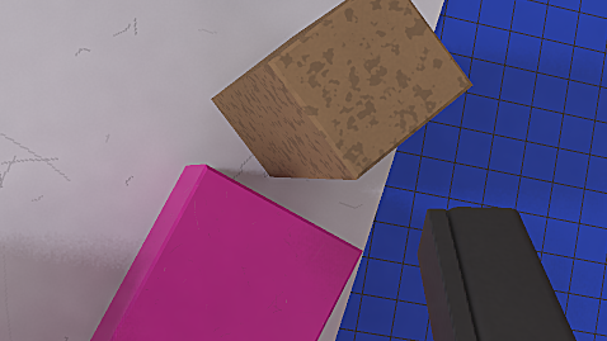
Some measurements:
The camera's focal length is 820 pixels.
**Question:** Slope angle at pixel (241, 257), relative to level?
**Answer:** around 0°

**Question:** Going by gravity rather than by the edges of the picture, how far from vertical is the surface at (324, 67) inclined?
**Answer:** around 90°

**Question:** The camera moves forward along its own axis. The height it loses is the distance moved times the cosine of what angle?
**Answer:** around 14°

